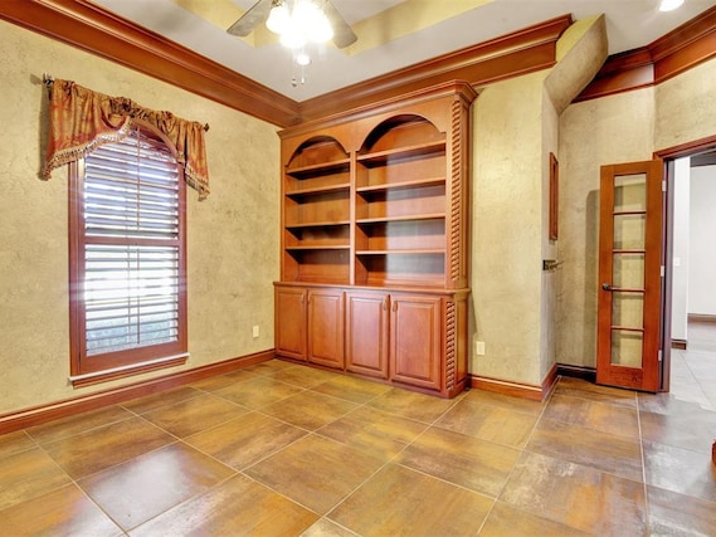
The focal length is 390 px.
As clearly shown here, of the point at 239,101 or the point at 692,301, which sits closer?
the point at 239,101

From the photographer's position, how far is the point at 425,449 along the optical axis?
2398 millimetres

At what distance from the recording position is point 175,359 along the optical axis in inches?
135

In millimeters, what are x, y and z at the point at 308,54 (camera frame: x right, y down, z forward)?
(-448, -1932, 3501)

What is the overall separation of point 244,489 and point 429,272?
2.49 metres

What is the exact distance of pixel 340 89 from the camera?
13.7 feet

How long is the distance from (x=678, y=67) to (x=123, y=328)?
5.04 metres

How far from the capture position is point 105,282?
2.93 m

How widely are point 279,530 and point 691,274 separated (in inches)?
349

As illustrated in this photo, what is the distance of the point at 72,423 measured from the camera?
2.65 meters

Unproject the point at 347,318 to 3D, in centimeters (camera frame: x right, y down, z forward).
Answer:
(-11, 50, 387)

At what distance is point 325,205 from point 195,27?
2074 mm

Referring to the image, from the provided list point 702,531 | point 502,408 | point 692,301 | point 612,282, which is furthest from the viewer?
point 692,301

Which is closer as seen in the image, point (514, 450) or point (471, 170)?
point (514, 450)

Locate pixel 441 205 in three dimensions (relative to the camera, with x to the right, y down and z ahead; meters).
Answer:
(0.78, -0.59, 3.70)

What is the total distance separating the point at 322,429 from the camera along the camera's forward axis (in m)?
2.65

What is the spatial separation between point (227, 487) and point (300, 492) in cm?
38

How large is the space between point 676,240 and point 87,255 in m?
6.63

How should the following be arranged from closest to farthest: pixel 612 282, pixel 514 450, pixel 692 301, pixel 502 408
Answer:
pixel 514 450
pixel 502 408
pixel 612 282
pixel 692 301

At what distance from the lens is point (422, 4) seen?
3088 millimetres

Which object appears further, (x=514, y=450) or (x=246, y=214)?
(x=246, y=214)

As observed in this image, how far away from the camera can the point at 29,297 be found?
101 inches

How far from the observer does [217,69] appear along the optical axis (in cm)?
360
